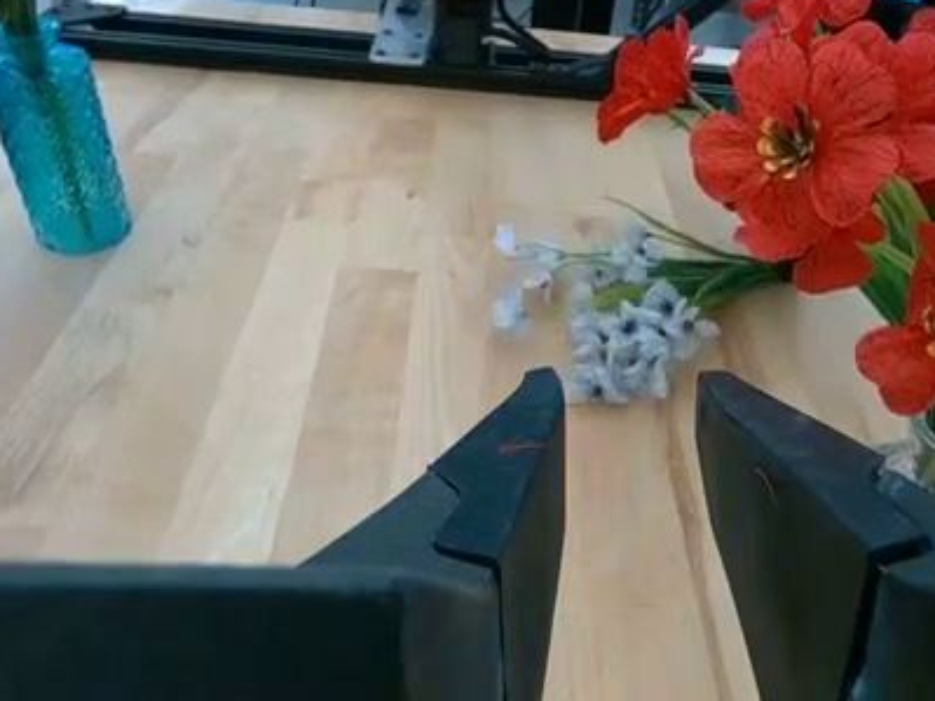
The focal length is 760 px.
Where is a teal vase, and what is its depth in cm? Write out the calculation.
Position in the image: (33, 76)
Edges: (22, 36), (100, 250)
Apparent size = √((100 - 22)² + (250 - 36)²) = 228 px
Real size ≈ 13.2 cm
Depth = focal length × real size / apparent size = 760 × 13.2 / 228 = 44.0 cm
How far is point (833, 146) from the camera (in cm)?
13.7
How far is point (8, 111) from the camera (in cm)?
42.2
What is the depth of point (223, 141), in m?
0.605
